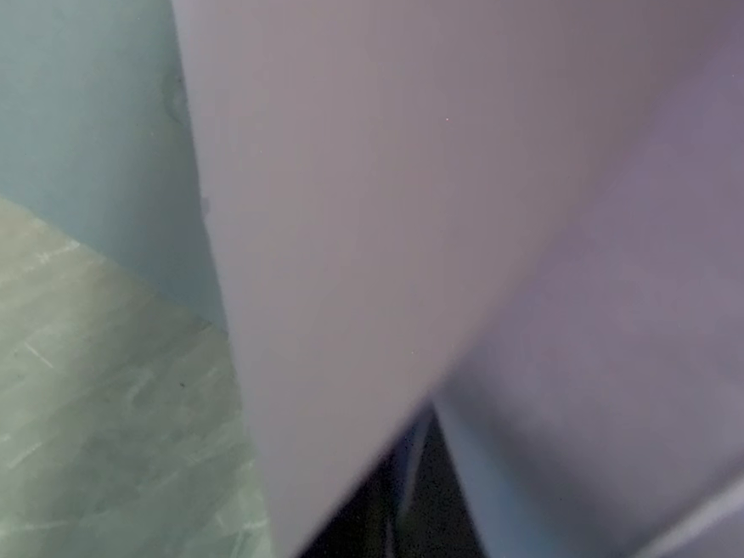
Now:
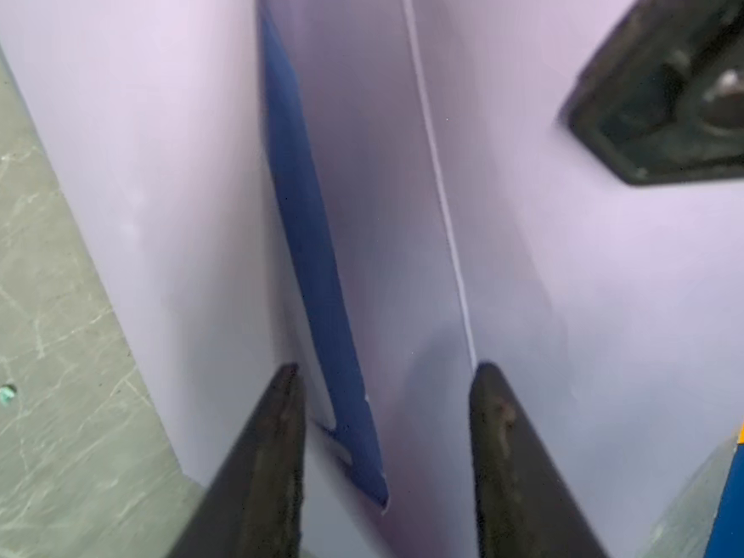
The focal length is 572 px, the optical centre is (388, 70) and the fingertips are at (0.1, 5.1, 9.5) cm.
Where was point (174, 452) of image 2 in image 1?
[75, 406]
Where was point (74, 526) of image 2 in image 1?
out of view
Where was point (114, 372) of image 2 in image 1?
[12, 336]
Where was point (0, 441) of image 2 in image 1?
out of view
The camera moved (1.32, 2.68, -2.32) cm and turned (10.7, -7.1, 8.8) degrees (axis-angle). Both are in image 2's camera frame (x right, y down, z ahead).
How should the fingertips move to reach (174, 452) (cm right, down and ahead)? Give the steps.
Match in image 1: (75, 406)
Lens distortion: small
Without the rotation = (75, 406) rotated by (-10.7, 7.1, -8.8) degrees = (191, 589)
Shift in y = 589 - 452 = 137 px
Pixels from centre = 589 - 70 = 519 px
Depth = (focal length * move down - pixels from centre * move ahead) / shift = (572 * 2.68 - 519 * (-2.32)) / 137 = (1532.96 - (-1204.08)) / 137 = 2737.04 / 137 = 20.0 cm
Right of the camera ~ -7.4 cm
Down from the camera ~ 12.5 cm
Offset = (right, down, depth) - fingertips = (-7.4, 12.5, 20.0) - (0.1, 5.1, 9.5) = (-7.5, 7.4, 10.5) cm
Between the fingers? no
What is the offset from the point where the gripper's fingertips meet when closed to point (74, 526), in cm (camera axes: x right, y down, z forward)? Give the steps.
Match in image 1: out of view, so can't triangulate
Depth by eye ~ 18.3 cm
Right of the camera ~ -10.1 cm
Down from the camera ~ 13.7 cm
Offset = (right, down, depth) - fingertips = (-10.1, 13.7, 18.3) - (0.1, 5.1, 9.5) = (-10.2, 8.6, 8.8) cm
Between the fingers? no
